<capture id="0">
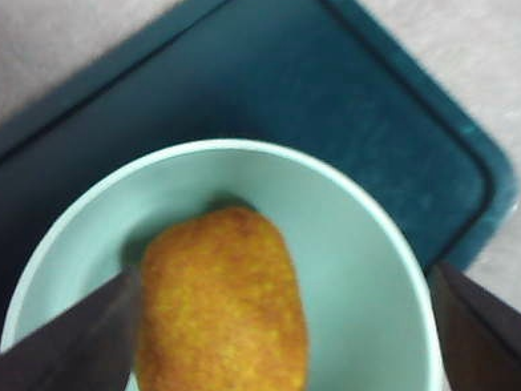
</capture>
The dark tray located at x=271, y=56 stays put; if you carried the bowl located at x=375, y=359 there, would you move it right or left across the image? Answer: Left
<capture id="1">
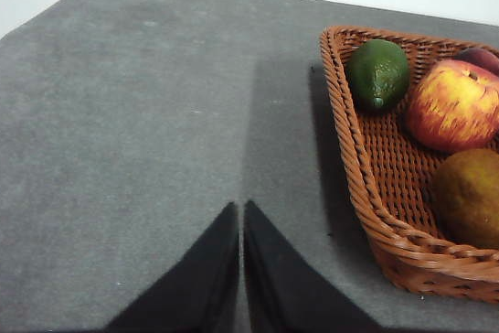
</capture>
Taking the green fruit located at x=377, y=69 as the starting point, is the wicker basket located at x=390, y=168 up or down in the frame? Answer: Down
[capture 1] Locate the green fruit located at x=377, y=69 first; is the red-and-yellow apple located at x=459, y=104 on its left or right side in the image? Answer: Right
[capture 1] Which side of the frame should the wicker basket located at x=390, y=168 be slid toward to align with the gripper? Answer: Left
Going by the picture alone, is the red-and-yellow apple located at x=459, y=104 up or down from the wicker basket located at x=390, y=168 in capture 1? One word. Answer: Up
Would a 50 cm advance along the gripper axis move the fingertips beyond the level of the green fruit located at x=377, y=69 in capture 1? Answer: Yes
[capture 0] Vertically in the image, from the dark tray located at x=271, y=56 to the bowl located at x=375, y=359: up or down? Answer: Down
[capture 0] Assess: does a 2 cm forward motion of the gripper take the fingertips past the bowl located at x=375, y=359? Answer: No
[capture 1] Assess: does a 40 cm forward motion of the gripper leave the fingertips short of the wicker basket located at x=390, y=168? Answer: No
